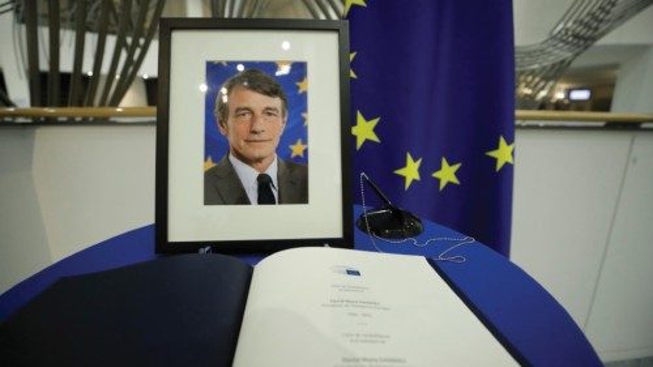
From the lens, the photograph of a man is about 86 cm away.
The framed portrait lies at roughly 86 cm from the camera.
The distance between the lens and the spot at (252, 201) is 84 cm.
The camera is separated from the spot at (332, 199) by 84 cm.
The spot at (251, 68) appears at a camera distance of 85 cm.
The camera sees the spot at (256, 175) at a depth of 86 cm.
